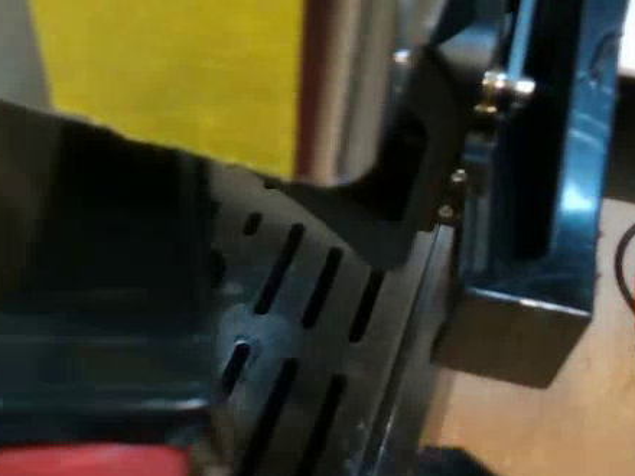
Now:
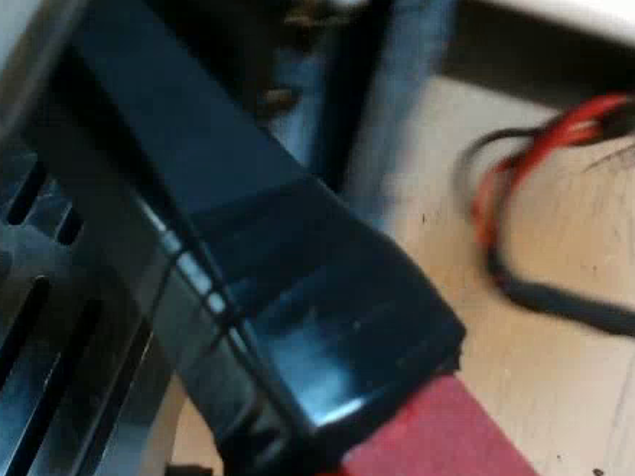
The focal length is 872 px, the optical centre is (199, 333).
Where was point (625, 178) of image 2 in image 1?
out of view
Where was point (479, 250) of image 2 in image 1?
out of view
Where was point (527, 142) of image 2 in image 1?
out of view
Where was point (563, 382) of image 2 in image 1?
out of view
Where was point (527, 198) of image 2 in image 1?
out of view
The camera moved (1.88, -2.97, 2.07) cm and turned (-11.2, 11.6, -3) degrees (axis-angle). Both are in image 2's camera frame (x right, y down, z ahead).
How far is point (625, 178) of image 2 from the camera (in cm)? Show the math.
Match in image 1: out of view, so can't triangulate
Depth by eye ≈ 38.7 cm
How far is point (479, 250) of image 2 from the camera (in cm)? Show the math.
Match in image 1: out of view, so can't triangulate
Depth by eye ≈ 35.5 cm
